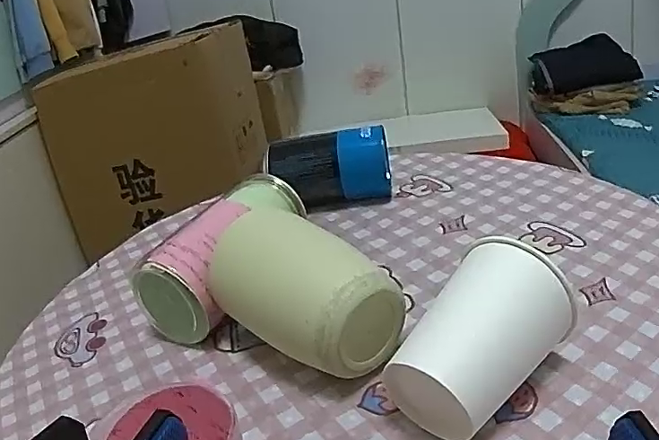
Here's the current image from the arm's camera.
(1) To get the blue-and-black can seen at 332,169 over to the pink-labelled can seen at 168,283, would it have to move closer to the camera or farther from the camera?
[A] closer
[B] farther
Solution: A
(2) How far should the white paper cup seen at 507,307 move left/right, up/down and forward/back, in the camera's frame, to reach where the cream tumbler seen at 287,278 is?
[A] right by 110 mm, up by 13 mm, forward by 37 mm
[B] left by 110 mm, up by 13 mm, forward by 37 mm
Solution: B
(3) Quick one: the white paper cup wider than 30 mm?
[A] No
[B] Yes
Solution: B
